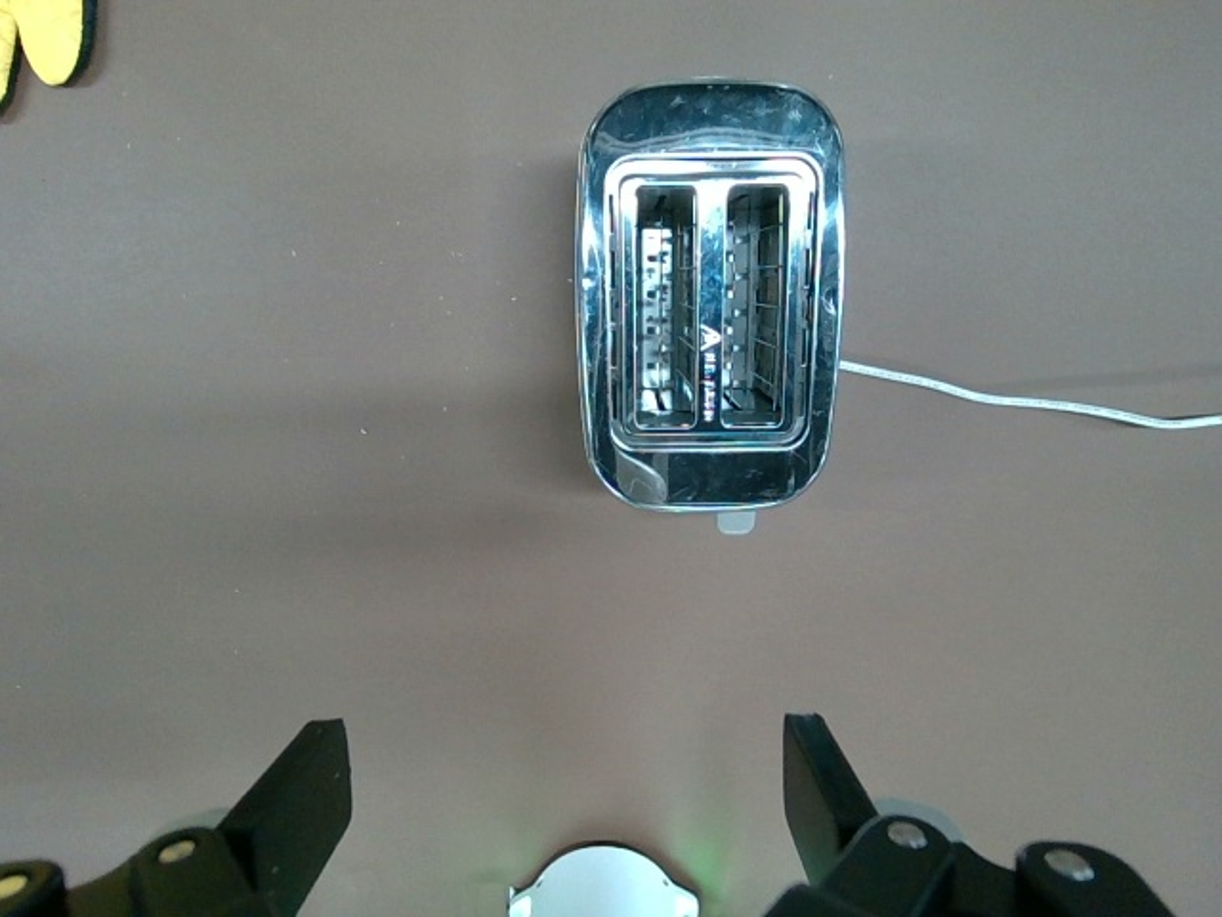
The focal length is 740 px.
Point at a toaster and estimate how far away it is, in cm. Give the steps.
Location: (711, 291)
Edge pixels: (709, 83), (709, 509)
Span in the image = 509 - 83 = 426 px
Actual span: about 24.0 cm
Distance = focal length * actual span / span in the image = 740 * 24.0 / 426 = 41.7 cm
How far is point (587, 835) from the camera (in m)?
0.71
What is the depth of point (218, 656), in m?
0.67
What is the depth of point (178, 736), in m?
0.69
